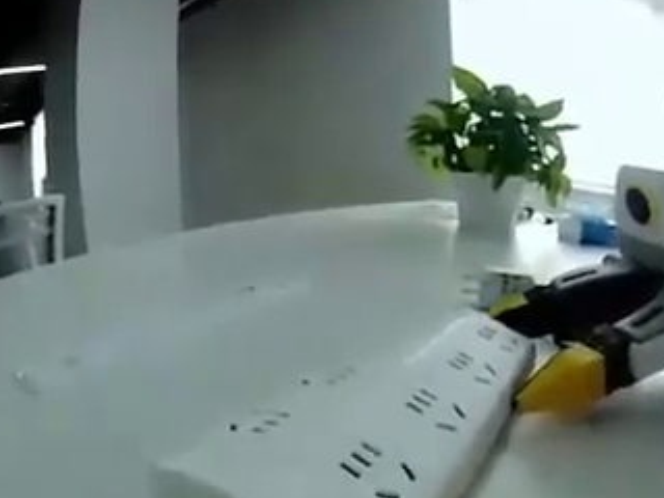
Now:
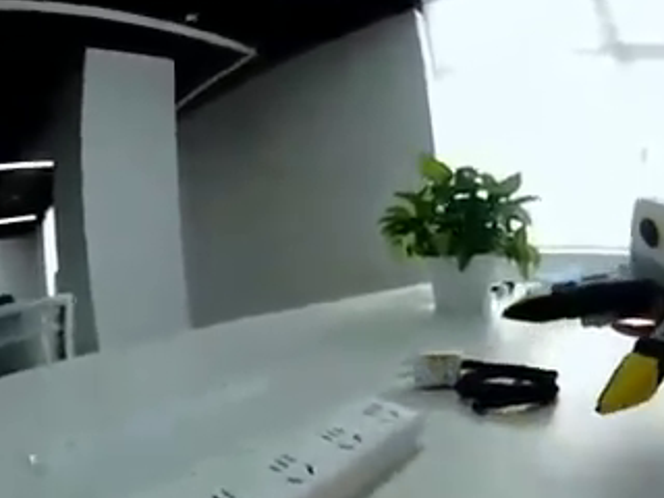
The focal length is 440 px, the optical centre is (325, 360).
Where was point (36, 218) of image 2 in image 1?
[24, 124]
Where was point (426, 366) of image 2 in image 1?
[497, 284]
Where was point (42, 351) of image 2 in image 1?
[28, 257]
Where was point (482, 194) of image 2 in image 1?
[519, 115]
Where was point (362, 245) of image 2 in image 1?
[375, 157]
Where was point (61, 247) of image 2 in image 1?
[50, 153]
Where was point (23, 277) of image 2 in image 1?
[10, 183]
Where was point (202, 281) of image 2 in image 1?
[196, 186]
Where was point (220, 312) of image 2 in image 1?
[218, 215]
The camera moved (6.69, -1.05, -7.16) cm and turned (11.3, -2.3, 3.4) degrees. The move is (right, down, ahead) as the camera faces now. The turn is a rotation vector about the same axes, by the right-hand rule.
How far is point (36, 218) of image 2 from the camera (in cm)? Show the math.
In image 1: (24, 124)
Lens distortion: too large to triangulate
Depth by eye: about 407.5 cm
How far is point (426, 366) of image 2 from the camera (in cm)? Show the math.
In image 1: (497, 284)
Lens distortion: too large to triangulate
Depth by eye: about 42.8 cm
